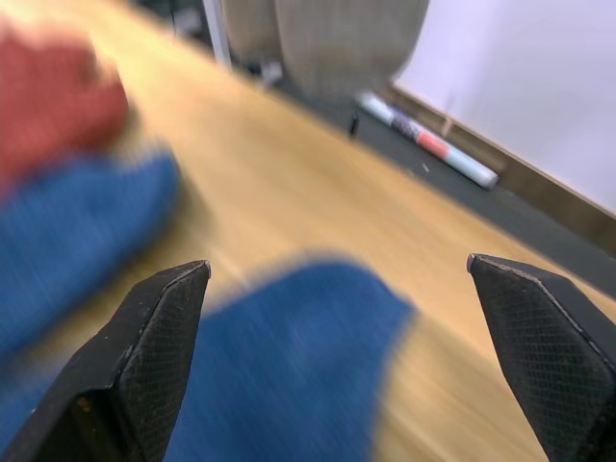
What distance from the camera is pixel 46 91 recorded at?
0.745 feet

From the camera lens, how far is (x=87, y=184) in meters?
0.186

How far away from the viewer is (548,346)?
0.070m

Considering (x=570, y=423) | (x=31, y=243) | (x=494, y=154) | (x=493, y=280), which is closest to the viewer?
(x=570, y=423)

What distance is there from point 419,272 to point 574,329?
4.46 inches

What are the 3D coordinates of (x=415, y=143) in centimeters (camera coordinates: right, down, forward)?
(30.4, -23.5, 105.5)

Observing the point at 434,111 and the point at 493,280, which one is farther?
the point at 434,111

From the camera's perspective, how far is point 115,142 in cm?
22.9

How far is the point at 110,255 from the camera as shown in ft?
0.535

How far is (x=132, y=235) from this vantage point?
0.169m

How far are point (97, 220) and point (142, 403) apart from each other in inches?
5.33

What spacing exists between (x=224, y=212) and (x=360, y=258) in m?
0.074

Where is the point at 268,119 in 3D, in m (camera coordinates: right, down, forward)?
(-0.025, -0.069, 0.242)

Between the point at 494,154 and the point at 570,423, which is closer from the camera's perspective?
the point at 570,423

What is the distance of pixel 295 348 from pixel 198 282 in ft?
0.204

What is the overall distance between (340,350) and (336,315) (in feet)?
0.048

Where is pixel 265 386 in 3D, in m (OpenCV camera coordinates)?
(-0.015, 0.057, 0.135)

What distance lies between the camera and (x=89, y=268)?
160 millimetres

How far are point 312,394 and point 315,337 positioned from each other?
2.1cm

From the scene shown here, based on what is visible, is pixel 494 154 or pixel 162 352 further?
pixel 494 154

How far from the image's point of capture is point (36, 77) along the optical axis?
231 millimetres

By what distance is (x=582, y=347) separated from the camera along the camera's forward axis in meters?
0.061

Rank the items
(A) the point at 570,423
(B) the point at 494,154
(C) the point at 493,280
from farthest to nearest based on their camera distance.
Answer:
(B) the point at 494,154
(C) the point at 493,280
(A) the point at 570,423
